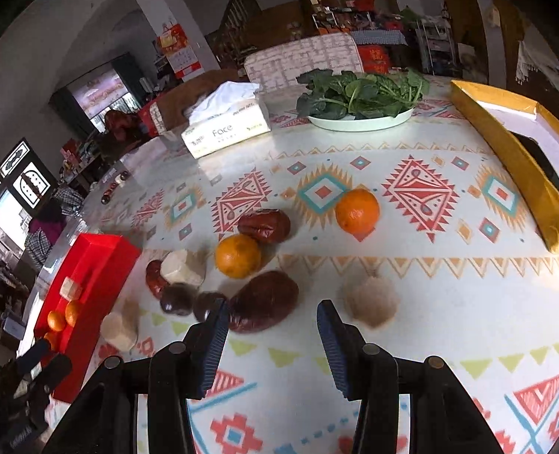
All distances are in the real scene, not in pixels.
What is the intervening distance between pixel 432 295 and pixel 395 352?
0.144ft

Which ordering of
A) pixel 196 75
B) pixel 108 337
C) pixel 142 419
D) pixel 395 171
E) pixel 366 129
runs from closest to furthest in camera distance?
pixel 142 419 → pixel 108 337 → pixel 395 171 → pixel 366 129 → pixel 196 75

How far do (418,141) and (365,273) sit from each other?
18.4 cm

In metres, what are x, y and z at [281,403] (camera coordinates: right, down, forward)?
(0.002, 0.102, 0.104)

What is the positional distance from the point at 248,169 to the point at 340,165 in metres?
0.116

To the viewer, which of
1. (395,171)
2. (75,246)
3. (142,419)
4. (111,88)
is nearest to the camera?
(142,419)

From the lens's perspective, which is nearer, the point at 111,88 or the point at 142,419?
the point at 142,419

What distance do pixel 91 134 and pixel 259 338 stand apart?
4.659 meters

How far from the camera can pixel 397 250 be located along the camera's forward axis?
0.145 m

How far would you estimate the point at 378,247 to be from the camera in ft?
0.500

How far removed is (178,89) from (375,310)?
3.353 ft

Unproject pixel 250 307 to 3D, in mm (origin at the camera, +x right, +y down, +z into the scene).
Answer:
(-17, 46, 124)

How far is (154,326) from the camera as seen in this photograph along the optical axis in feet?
0.556

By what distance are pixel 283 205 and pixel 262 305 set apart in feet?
0.370

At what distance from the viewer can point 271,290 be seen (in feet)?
0.413

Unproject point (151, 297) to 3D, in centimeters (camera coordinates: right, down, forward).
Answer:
(-12.8, 6.8, 19.4)

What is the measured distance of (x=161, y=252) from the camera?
0.768 ft

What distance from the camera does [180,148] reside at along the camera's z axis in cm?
47.7

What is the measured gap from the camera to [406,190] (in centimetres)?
17.7

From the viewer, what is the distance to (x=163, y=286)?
0.168 m

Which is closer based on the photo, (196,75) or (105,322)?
(105,322)

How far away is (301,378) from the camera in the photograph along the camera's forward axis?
0.111 meters

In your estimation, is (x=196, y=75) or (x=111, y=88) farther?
(x=111, y=88)
